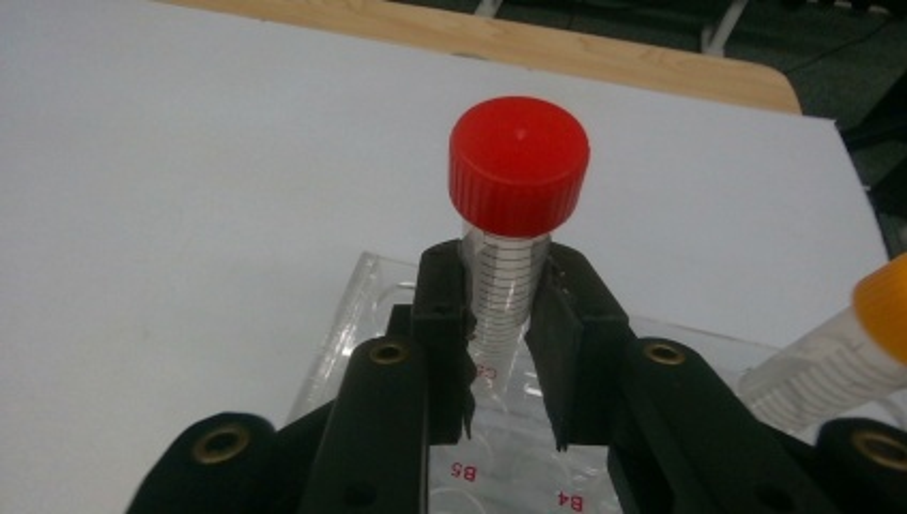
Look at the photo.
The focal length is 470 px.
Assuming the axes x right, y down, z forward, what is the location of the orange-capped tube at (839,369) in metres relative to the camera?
[0.076, 0.022, 0.091]

